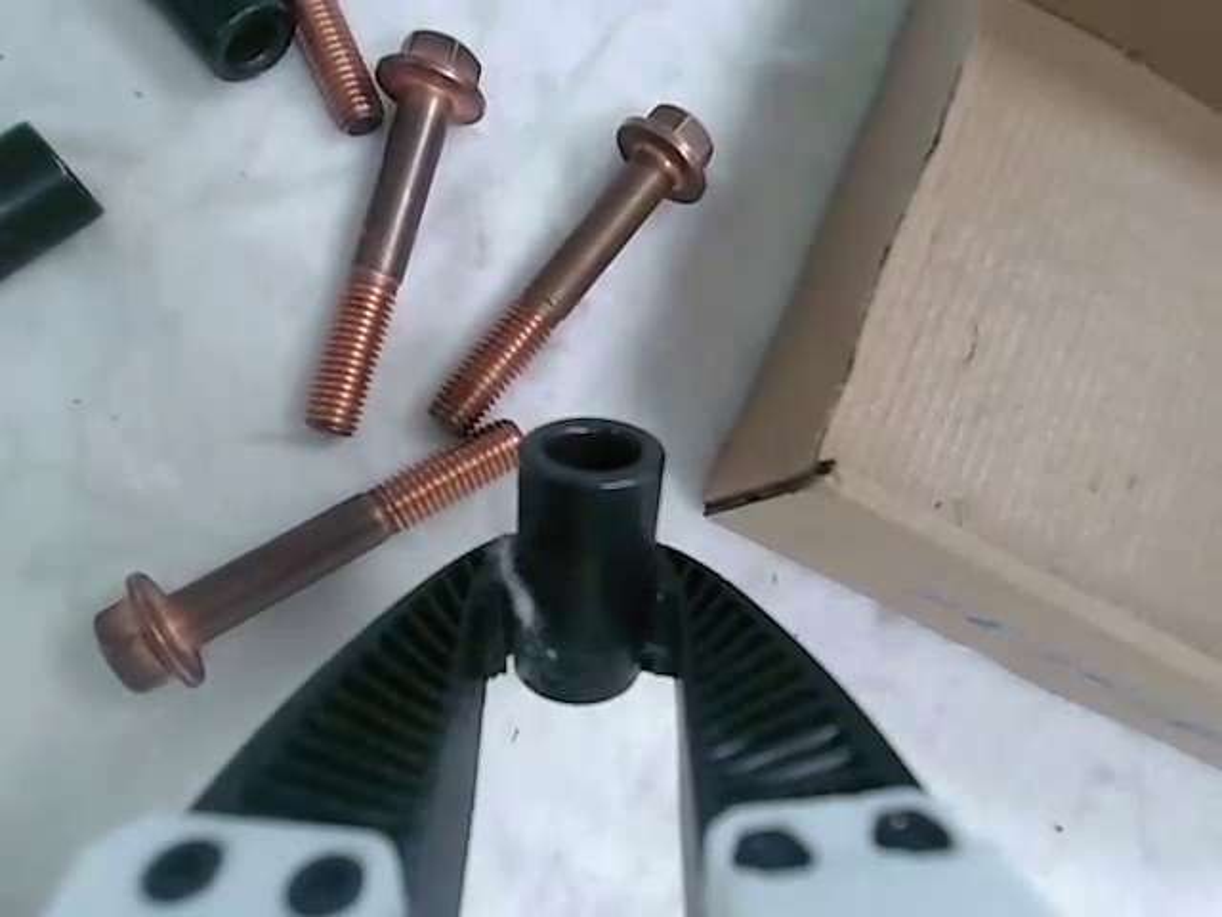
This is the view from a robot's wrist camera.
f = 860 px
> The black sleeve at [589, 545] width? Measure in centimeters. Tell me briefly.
The width of the black sleeve at [589, 545] is 2.2 cm.
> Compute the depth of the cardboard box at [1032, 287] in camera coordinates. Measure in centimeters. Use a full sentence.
The distance between the lens and the cardboard box at [1032, 287] is 21.7 cm.
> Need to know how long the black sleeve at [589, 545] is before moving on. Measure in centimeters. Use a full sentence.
From one end to the other, the black sleeve at [589, 545] is roughly 4.3 cm.
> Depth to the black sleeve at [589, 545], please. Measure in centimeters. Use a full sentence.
The black sleeve at [589, 545] is at a depth of 11.7 cm.
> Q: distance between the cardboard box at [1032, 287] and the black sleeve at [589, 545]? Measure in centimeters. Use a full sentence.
The Euclidean distance from the cardboard box at [1032, 287] to the black sleeve at [589, 545] measures 15.6 cm.
